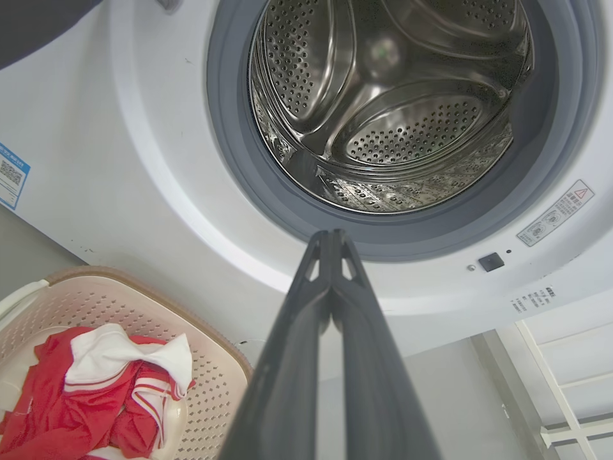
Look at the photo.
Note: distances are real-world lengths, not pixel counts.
[INFO] Euclidean distance the point at <220, 34> to the point at <582, 184>: 36.4 cm
[INFO] the point at <146, 51> or the point at <318, 140> farther away: the point at <318, 140>
[INFO] further back: the point at <238, 261> or the point at <220, 34>: the point at <238, 261>
